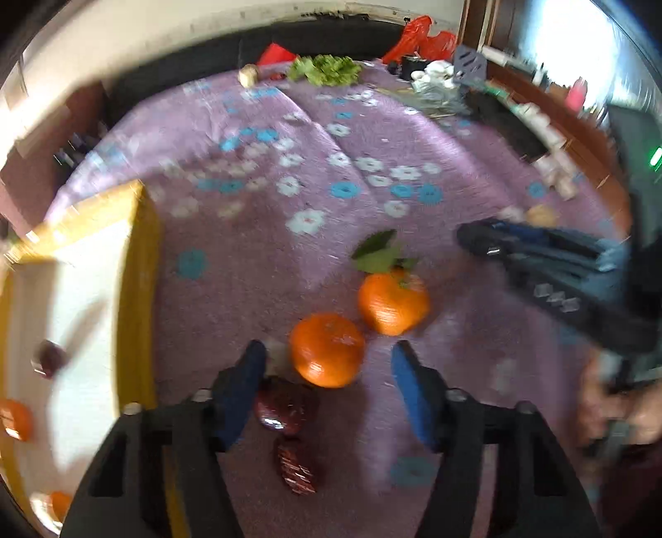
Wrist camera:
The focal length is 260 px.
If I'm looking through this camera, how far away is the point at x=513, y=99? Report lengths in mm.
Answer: Maybe 289 mm.
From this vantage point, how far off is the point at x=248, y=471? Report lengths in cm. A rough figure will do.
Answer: Estimated at 10 cm.
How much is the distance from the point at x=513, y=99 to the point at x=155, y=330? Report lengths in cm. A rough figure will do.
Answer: Roughly 60 cm.
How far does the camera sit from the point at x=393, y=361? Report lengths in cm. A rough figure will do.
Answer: Roughly 11 cm from the viewpoint.
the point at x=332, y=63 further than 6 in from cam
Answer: yes
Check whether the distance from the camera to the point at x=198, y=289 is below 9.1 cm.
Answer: no
